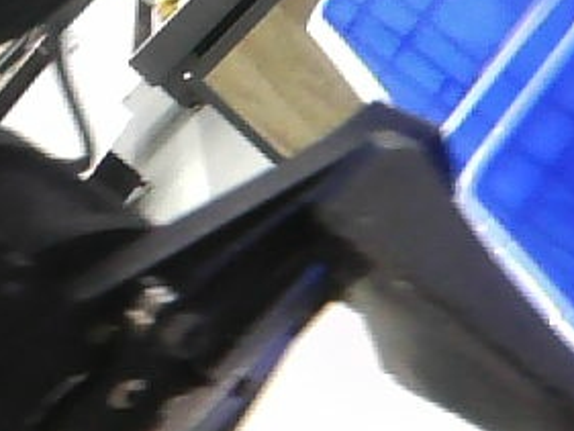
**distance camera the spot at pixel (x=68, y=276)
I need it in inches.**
6.3

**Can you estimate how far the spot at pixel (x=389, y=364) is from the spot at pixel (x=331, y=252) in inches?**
1.0

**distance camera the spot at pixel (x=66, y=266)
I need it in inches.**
6.3

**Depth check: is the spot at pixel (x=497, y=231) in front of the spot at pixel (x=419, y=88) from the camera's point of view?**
yes

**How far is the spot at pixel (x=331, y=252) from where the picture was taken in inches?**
6.6

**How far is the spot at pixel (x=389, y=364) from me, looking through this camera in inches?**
7.0

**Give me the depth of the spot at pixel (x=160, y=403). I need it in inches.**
6.3

